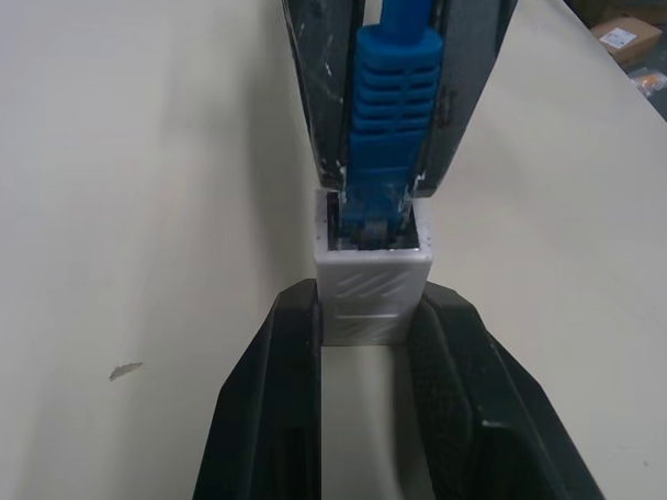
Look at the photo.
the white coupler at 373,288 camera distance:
8.0 cm.
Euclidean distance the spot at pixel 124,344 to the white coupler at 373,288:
6.0 cm.
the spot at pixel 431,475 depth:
7.2 cm.
